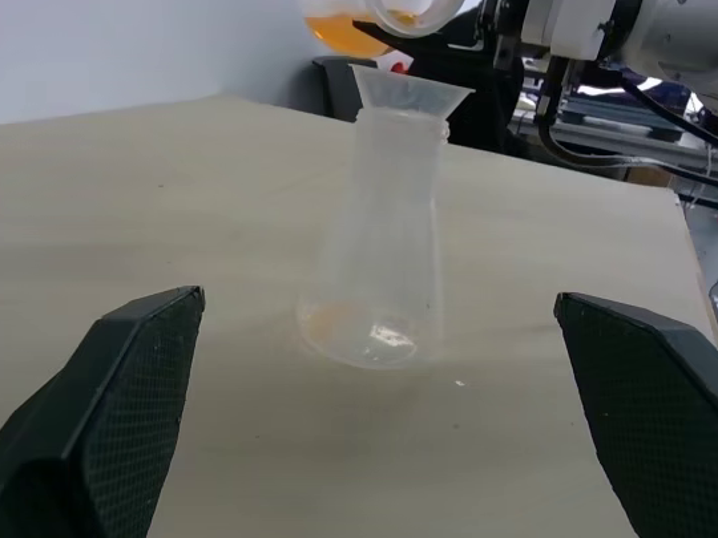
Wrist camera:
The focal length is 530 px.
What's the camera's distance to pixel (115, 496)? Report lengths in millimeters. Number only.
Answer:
63
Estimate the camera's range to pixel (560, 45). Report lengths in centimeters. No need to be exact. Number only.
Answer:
26
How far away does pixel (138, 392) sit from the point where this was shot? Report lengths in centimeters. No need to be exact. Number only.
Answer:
7
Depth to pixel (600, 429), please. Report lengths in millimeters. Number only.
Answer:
86
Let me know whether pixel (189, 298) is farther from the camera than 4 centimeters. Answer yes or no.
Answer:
yes
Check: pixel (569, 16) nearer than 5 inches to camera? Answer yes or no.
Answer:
no
